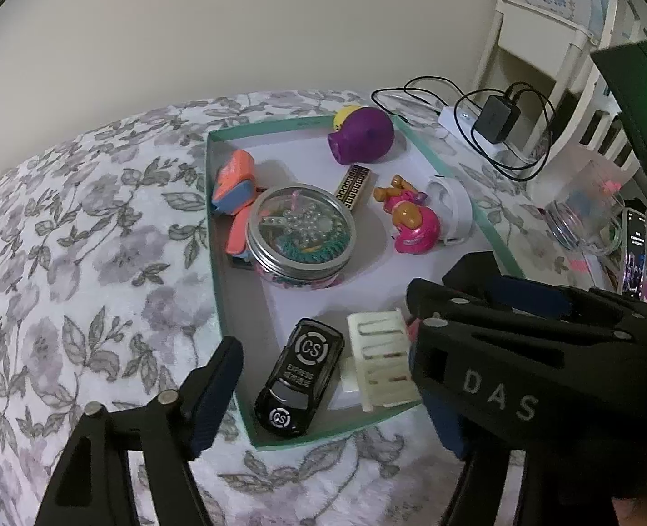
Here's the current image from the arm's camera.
The photo places the spot at pixel 355,175 at a depth of 0.245 metres.
The camera sees the spot at pixel 121,358 at a depth of 0.151 metres.
From where the picture was taken, the spot at pixel 375,97 is about 0.402 metres away.
